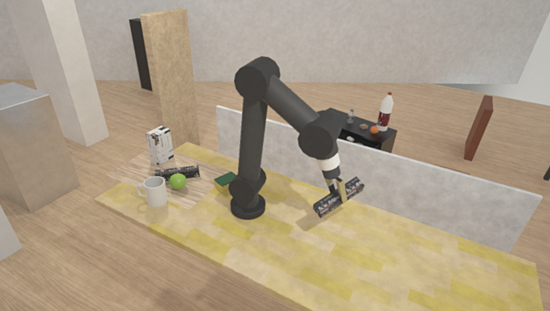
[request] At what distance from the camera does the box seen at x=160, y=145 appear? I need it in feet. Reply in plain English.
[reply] By my estimate, the box seen at x=160, y=145 is 5.0 feet from the camera.
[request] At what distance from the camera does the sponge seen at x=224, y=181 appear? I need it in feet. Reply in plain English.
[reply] By my estimate, the sponge seen at x=224, y=181 is 4.7 feet from the camera.
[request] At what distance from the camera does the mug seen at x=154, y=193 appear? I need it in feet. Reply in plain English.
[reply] By my estimate, the mug seen at x=154, y=193 is 4.2 feet from the camera.
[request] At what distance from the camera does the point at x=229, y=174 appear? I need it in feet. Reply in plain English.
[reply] By my estimate, the point at x=229, y=174 is 4.8 feet from the camera.
